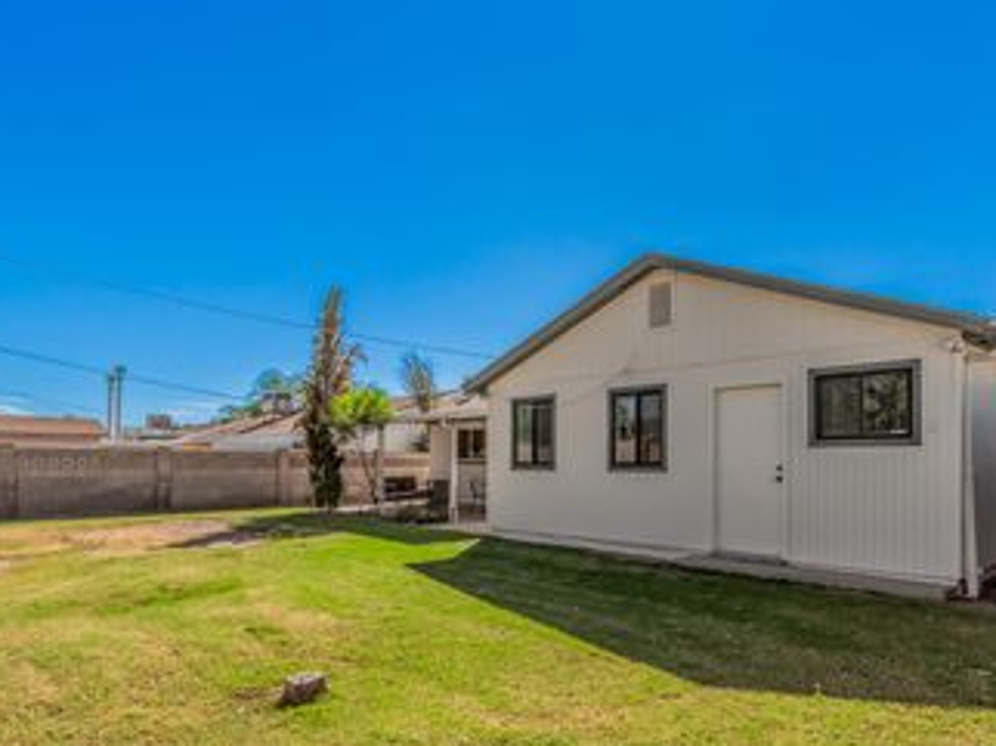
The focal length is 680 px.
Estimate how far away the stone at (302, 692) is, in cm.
415.6
